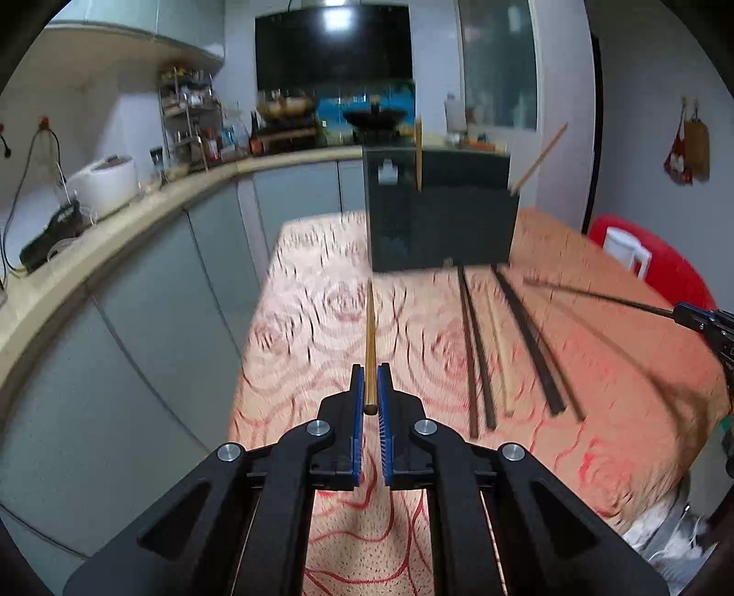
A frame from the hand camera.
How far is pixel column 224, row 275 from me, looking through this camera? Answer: That's 951 mm.
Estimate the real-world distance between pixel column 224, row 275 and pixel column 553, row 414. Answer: Just about 1044 mm.
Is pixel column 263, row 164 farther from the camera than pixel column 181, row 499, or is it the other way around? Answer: Pixel column 263, row 164 is the farther one.
